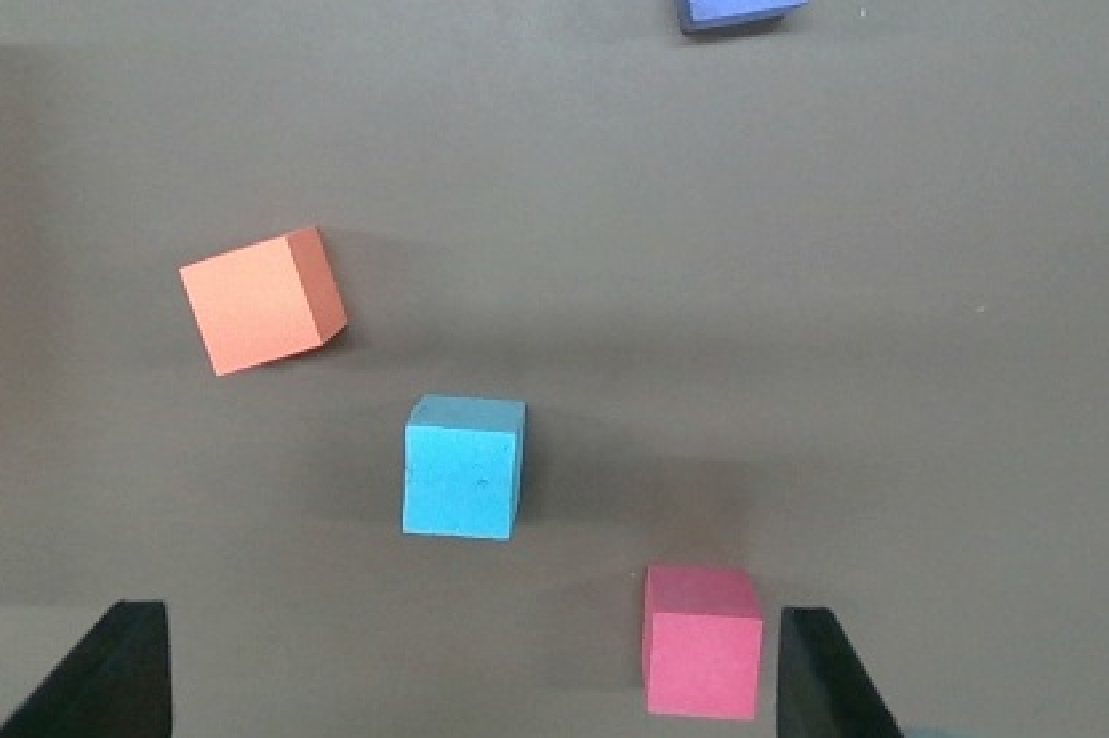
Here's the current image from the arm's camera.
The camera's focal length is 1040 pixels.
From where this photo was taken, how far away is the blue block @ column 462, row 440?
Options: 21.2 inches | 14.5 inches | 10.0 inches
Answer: 21.2 inches
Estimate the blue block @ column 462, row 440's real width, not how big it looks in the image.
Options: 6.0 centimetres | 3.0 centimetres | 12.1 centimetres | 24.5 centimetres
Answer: 6.0 centimetres
